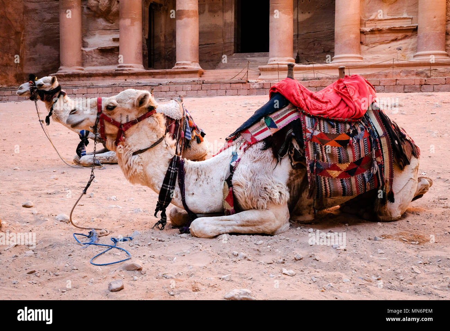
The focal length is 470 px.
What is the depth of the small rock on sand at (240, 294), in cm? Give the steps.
Opposite edges: (224, 297), (255, 298)
True size ~ 20.1 cm
Apparent size = sqrt((255 - 224)**2 + (298 - 297)**2) = 31 px
Depth = focal length * true size / apparent size = 470 * 20.1 / 31 = 304.7 cm
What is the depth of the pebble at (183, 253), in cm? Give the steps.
Opposite edges: (177, 255), (189, 250)
True size ~ 10.9 cm
Apparent size = sqrt((189 - 177)**2 + (255 - 250)**2) = 13 px
Depth = focal length * true size / apparent size = 470 * 10.9 / 13 = 394.1 cm
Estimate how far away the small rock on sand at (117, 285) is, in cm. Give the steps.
Opposite edges: (108, 285), (124, 285)
True size ~ 10.8 cm
Apparent size = 124 - 108 = 16 px
Depth = focal length * true size / apparent size = 470 * 10.8 / 16 = 317.2 cm
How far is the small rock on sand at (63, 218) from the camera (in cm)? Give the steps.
Opposite edges: (56, 216), (70, 219)
True size ~ 16.4 cm
Apparent size = sqrt((70 - 56)**2 + (219 - 216)**2) = 14 px
Depth = focal length * true size / apparent size = 470 * 16.4 / 14 = 550.6 cm
